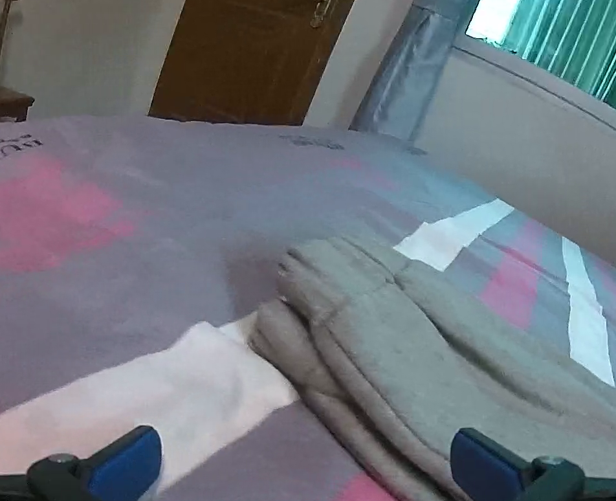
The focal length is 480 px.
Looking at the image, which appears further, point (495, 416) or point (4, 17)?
point (4, 17)

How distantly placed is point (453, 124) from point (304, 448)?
5.568 ft

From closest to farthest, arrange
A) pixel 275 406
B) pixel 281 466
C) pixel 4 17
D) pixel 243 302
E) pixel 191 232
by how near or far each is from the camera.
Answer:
pixel 281 466 → pixel 275 406 → pixel 243 302 → pixel 191 232 → pixel 4 17

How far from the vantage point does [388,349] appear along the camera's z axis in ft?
0.73

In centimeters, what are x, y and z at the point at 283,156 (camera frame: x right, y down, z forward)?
(-3.2, -12.2, 61.8)

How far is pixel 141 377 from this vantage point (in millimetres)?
180

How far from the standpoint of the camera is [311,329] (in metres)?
0.22

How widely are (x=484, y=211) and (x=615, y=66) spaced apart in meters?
1.19

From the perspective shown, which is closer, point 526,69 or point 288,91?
point 526,69

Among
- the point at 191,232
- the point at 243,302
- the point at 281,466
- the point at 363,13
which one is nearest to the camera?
the point at 281,466

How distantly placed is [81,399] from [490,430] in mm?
189

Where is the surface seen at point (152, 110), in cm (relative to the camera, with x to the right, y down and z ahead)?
(-76.0, -70.9, 225.0)

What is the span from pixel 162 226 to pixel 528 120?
1.62m

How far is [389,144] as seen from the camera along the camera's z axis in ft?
3.83

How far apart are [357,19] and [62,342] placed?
1.87 metres

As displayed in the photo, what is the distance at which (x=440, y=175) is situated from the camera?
1.08m

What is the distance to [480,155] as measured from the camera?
5.496 ft

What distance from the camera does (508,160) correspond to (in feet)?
5.37

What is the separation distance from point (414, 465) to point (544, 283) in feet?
1.56

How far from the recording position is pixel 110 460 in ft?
0.34

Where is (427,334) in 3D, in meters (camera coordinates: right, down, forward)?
(0.066, 0.045, 0.258)

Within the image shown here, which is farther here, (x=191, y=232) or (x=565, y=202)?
(x=565, y=202)

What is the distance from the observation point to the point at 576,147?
5.028 feet
